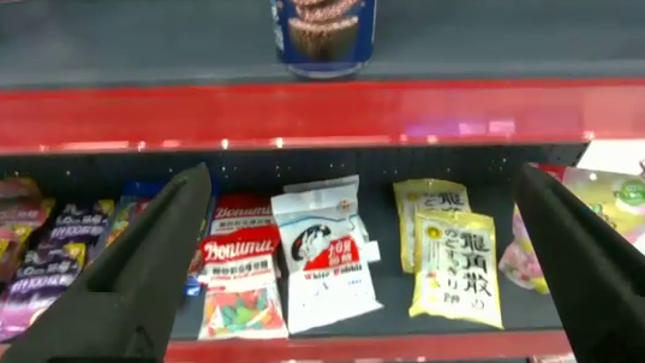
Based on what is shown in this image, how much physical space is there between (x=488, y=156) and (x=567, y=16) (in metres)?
0.416

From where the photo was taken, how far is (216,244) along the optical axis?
623 mm

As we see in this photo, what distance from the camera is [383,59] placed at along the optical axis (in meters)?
0.262

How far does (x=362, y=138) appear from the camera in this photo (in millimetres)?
263

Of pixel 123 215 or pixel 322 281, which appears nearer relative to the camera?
pixel 322 281

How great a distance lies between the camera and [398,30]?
0.968 feet

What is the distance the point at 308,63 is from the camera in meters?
0.250

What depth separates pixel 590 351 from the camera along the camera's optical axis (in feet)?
0.267

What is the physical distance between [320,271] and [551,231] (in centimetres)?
51.1

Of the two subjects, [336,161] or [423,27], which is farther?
[336,161]

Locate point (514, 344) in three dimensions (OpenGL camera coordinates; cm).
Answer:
(28.0, -23.8, -56.5)

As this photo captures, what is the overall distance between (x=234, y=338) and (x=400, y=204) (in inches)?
13.62

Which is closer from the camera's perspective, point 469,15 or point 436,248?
point 469,15

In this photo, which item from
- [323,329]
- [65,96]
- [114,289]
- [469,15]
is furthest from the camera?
[323,329]

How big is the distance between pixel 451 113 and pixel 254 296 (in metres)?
0.425

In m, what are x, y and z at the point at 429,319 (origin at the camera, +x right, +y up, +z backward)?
(0.155, -0.200, -0.565)

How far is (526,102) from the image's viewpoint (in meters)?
0.258

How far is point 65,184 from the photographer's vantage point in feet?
2.434

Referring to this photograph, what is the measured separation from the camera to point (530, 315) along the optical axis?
0.571 m

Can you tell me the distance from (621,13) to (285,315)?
51.2cm

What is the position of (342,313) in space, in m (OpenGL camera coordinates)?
(0.030, -0.191, -0.566)

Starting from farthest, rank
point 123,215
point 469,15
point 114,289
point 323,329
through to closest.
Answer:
point 123,215
point 323,329
point 469,15
point 114,289

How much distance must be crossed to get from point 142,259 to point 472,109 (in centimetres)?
23.1
